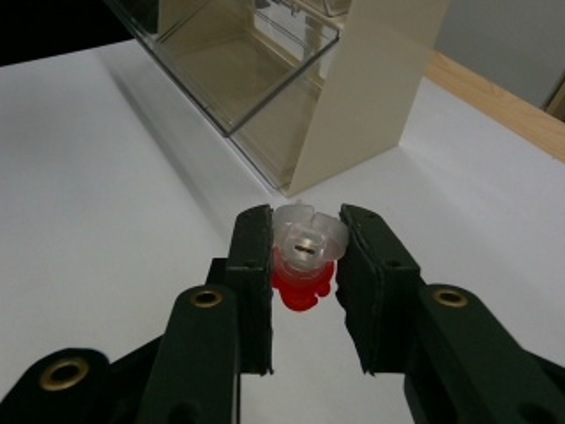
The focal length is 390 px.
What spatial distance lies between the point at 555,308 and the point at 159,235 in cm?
27.4

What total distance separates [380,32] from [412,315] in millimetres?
218

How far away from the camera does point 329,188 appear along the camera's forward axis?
319 millimetres

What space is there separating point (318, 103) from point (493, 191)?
0.177 meters

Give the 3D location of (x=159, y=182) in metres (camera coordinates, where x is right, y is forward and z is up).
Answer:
(-0.102, 0.315, 0.024)

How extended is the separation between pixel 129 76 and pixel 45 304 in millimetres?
277

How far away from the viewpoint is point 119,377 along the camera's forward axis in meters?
0.061

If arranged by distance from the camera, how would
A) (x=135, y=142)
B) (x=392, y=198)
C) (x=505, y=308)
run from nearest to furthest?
(x=505, y=308)
(x=392, y=198)
(x=135, y=142)

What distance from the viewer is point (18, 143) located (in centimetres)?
33.9

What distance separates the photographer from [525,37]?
4.157 feet

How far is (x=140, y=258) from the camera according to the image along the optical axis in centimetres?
26.5

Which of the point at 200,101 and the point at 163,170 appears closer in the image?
the point at 200,101

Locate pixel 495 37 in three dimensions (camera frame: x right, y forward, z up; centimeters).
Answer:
(74.5, 135.4, 61.0)

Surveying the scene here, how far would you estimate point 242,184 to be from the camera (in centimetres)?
31.7

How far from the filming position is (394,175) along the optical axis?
1.089 feet

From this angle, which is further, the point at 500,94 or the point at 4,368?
the point at 500,94

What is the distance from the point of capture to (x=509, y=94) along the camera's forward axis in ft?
1.507

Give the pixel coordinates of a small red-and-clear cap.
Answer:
(304, 257)
